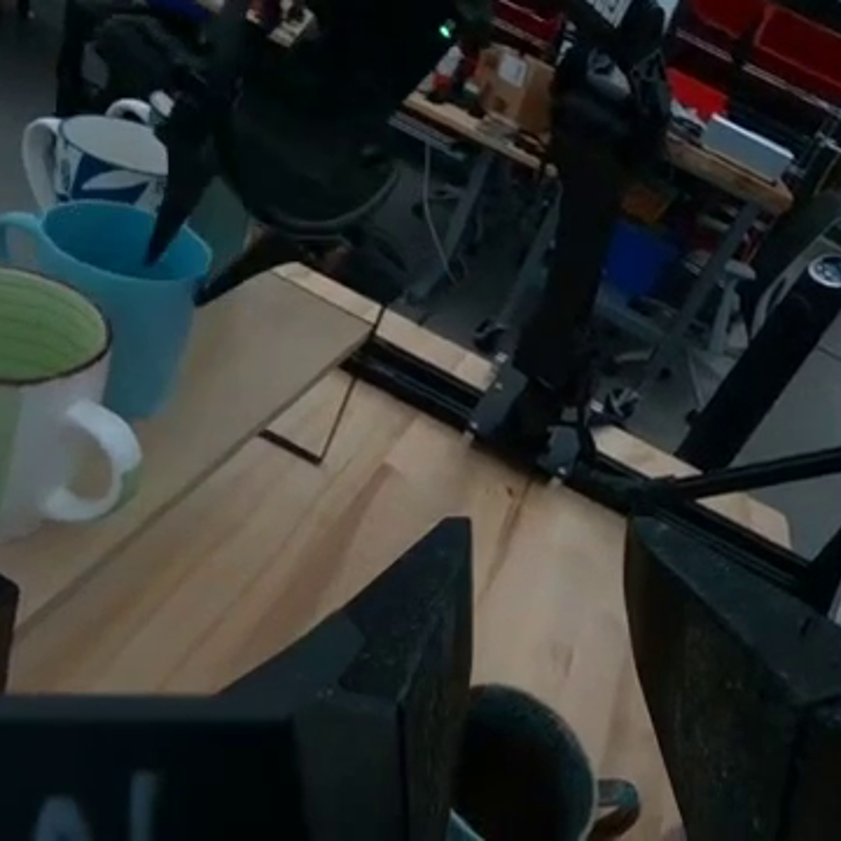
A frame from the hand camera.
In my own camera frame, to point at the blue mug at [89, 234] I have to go up.
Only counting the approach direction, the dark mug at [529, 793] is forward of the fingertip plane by 24.9 centimetres.
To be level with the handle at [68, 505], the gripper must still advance 19.8 centimetres.
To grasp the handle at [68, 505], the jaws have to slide left.
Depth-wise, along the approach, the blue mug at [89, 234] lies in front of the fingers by 32.8 centimetres.
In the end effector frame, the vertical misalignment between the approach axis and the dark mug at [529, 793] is 30.0 centimetres down.
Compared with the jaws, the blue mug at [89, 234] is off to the left.
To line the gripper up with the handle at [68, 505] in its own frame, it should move 19.4 centimetres left and 8.8 centimetres down.
